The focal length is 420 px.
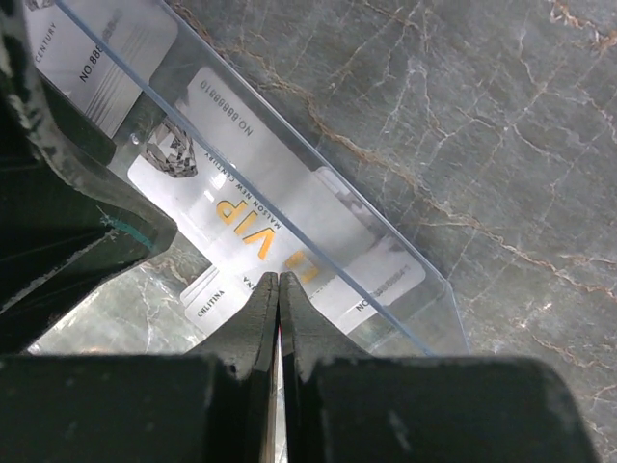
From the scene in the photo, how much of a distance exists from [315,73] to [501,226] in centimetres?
8.2

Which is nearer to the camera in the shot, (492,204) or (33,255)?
(33,255)

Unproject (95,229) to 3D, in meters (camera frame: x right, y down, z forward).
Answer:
(-0.052, -0.001, 0.099)

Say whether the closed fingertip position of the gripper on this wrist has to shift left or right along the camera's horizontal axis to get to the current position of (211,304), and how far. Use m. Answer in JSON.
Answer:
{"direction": "left", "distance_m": 0.031}

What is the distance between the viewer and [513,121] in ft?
0.442

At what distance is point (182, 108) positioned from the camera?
0.153 metres

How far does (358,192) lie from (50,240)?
0.325 ft

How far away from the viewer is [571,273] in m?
0.148

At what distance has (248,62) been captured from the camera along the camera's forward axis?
14.3 cm

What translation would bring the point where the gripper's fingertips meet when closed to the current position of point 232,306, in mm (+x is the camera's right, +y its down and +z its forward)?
(-21, 14, 24)

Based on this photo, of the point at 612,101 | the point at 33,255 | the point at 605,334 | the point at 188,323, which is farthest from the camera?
the point at 188,323

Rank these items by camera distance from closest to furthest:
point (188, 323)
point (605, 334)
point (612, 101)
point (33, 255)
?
point (33, 255), point (612, 101), point (605, 334), point (188, 323)

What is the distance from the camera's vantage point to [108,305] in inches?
7.65

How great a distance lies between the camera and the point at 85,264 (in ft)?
0.344

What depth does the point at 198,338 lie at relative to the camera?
19.0cm

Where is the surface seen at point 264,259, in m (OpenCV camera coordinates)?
(-0.017, 0.011, 0.161)

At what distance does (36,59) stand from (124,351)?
0.449 ft

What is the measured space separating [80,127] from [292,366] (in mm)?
107

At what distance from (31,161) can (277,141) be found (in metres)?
0.092

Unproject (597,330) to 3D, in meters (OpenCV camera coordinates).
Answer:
(0.102, 0.035, 0.153)

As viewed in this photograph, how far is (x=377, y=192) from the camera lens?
0.151 metres

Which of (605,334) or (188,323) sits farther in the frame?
(188,323)

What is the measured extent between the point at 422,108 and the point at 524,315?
0.276 feet

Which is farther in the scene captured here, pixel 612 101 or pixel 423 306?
pixel 423 306

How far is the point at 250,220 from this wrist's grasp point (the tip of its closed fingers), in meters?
0.027

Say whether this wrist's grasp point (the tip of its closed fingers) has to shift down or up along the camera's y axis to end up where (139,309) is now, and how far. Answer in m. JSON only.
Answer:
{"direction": "down", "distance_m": 0.019}

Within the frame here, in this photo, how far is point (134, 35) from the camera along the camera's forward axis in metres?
0.146
